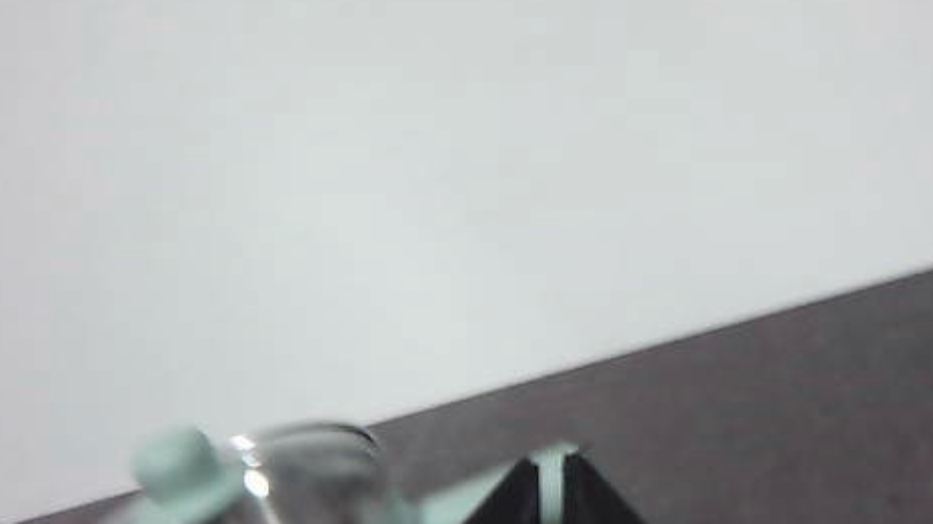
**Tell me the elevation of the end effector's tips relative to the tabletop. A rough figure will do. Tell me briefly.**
The drop is 24cm.

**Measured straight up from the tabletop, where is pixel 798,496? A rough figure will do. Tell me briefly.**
It's 0cm up.

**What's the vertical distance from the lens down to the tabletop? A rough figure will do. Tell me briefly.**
It's 30cm up.

